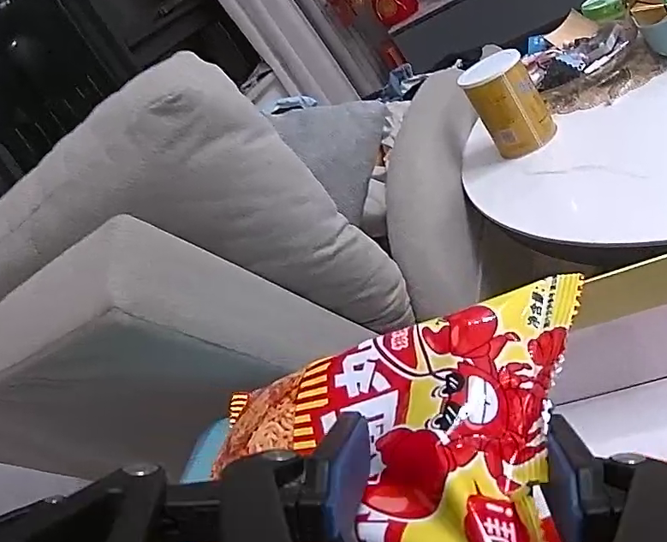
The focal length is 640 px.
Q: Which is nearer to the camera, would you say: the spot at pixel (x=396, y=126) or the spot at pixel (x=144, y=135)?
A: the spot at pixel (x=144, y=135)
Q: From where the camera stands, is the spot at pixel (x=242, y=499) or the spot at pixel (x=342, y=36) closer?
A: the spot at pixel (x=242, y=499)
Q: Range to the red crayfish? Don't guess: give "not visible" if it isn't shown.
A: 133 mm
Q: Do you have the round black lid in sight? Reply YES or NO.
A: NO
